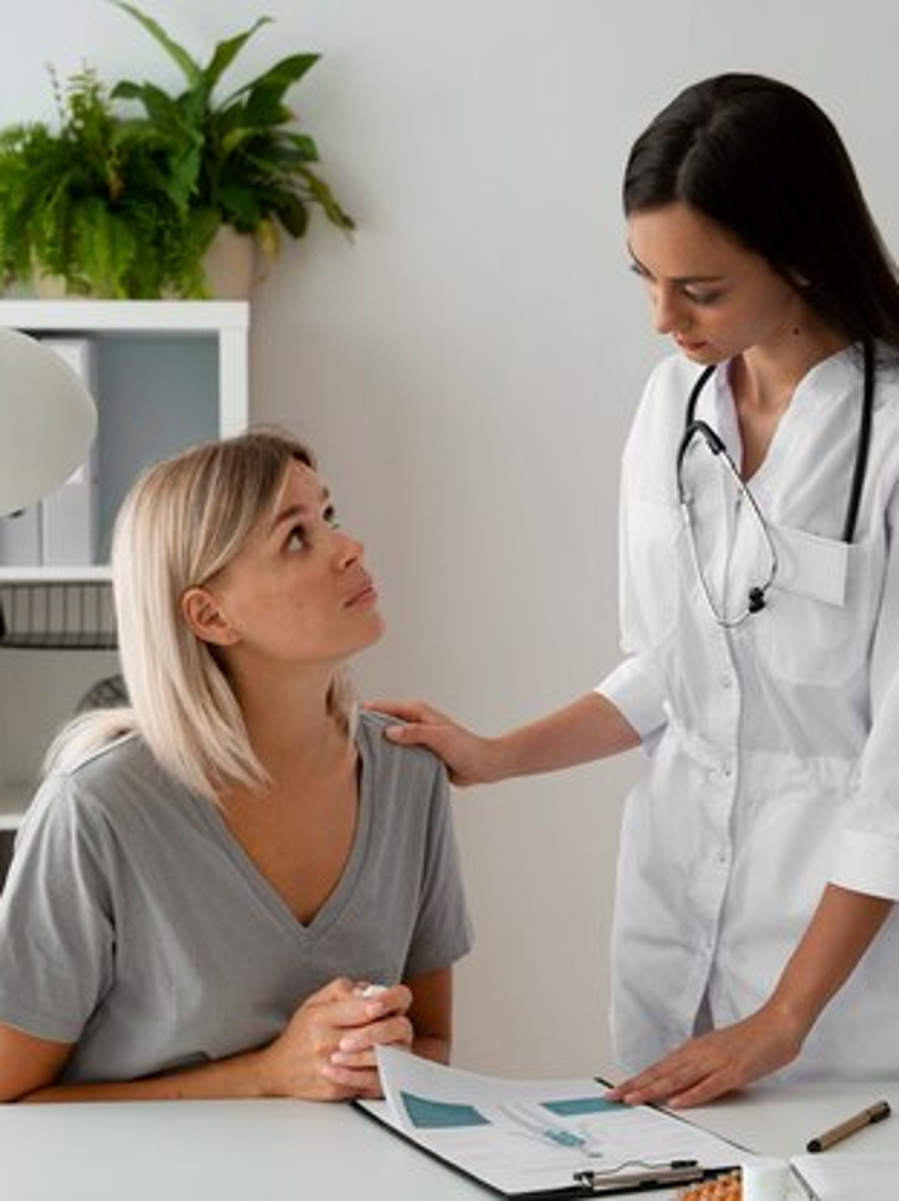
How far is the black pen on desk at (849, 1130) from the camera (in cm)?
162.9
